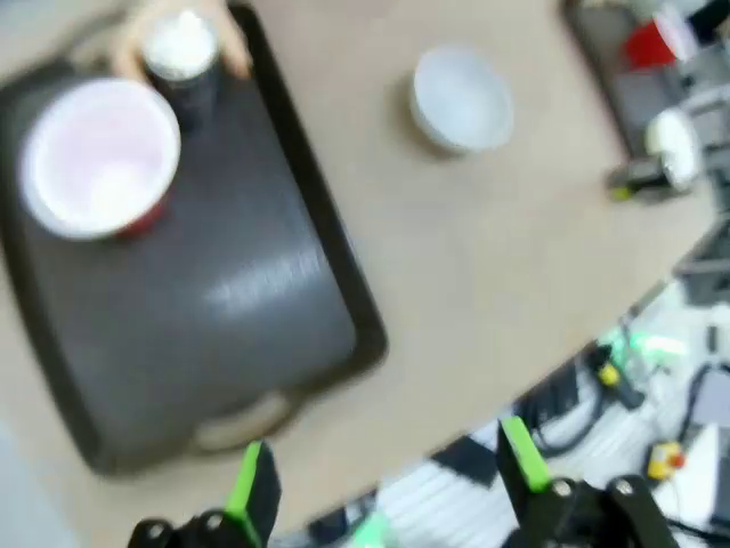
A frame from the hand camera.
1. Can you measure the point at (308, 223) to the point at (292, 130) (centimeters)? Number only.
8.2
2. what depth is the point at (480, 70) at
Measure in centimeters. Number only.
38.5
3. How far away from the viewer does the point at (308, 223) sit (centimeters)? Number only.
35.5
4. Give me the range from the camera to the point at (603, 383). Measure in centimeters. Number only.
68.8
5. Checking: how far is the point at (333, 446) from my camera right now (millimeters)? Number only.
360
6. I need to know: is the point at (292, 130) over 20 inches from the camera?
no
